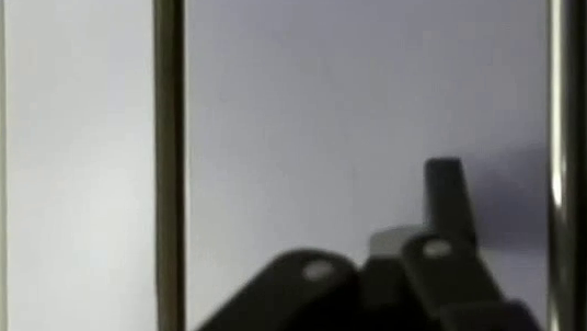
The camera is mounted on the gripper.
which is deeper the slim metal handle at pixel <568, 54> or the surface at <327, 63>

surface at <327, 63>

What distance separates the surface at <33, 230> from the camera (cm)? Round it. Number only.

20

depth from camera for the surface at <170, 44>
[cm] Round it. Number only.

19

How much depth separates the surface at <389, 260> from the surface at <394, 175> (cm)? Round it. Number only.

4

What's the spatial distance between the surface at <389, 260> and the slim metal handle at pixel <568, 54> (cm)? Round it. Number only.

5

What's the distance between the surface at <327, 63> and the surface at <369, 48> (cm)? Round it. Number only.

1

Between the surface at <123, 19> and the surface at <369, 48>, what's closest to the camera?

surface at <369, 48>

